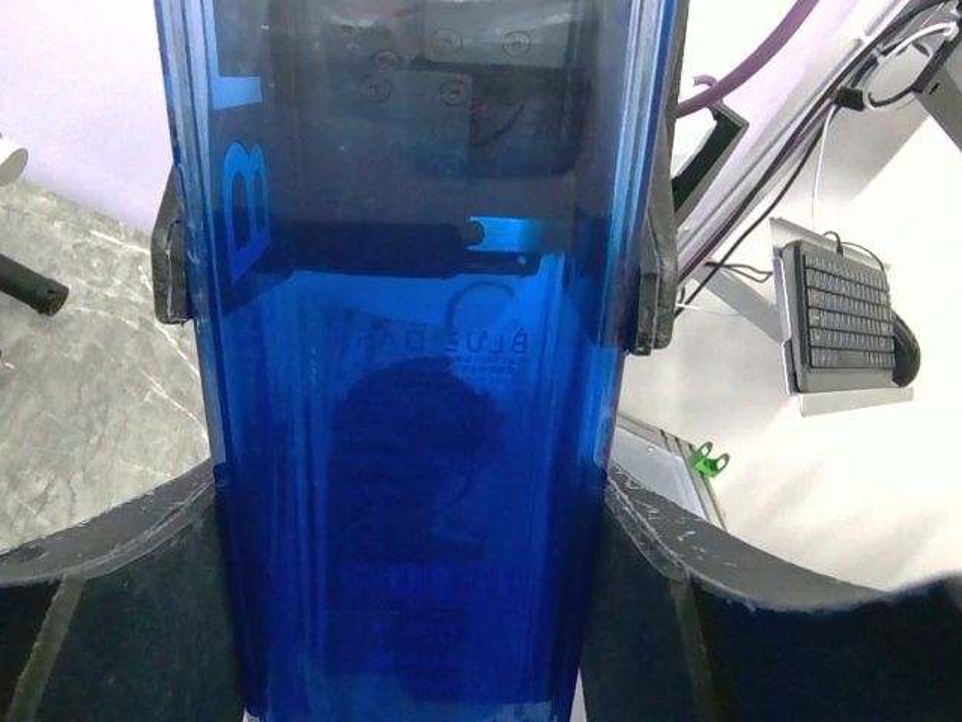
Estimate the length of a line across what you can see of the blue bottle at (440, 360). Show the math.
True size ≈ 6.2 cm
Opposite edges: (200, 360), (621, 360)
Size in the image = 621 − 200 = 421 px
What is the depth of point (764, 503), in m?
1.140
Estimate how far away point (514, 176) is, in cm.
8.5
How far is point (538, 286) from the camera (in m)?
0.091
